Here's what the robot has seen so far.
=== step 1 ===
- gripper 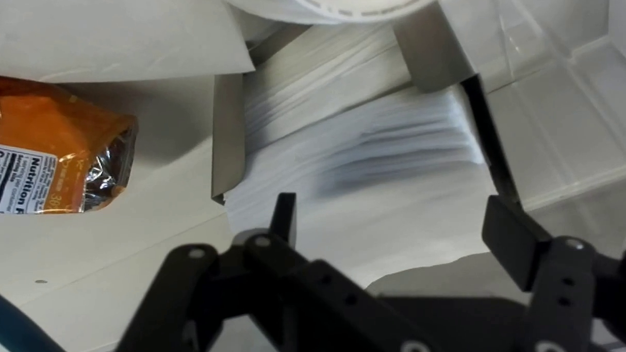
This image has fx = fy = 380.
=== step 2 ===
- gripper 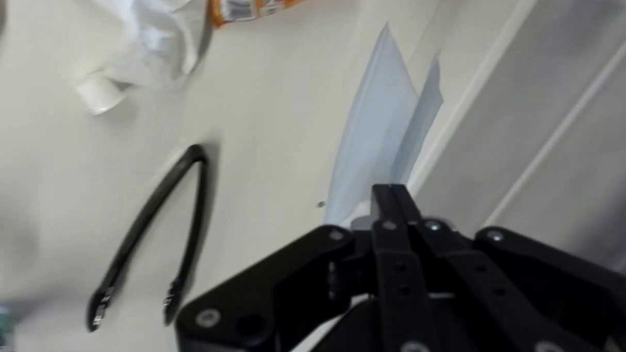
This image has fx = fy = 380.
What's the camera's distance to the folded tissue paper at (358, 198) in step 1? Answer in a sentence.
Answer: The estimated depth of the folded tissue paper at (358, 198) in step 1 from the camera is 0.181m.
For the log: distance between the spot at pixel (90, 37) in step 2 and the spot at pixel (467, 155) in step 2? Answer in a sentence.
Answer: The real-world distance between the spot at pixel (90, 37) in step 2 and the spot at pixel (467, 155) in step 2 is approximately 0.514m.
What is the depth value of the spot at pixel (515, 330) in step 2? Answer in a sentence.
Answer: Measured from the camera, the spot at pixel (515, 330) in step 2 is 0.073m away.
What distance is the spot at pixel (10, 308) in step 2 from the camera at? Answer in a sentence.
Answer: The spot at pixel (10, 308) in step 2 appears at a camera distance of 0.466m.
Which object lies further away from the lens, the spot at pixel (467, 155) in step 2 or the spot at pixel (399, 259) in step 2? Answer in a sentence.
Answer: Of the spot at pixel (467, 155) in step 2 and the spot at pixel (399, 259) in step 2, the camera is farther from the spot at pixel (467, 155) in step 2.
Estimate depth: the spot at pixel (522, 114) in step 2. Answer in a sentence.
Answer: The camera sees the spot at pixel (522, 114) in step 2 at a depth of 0.560m.
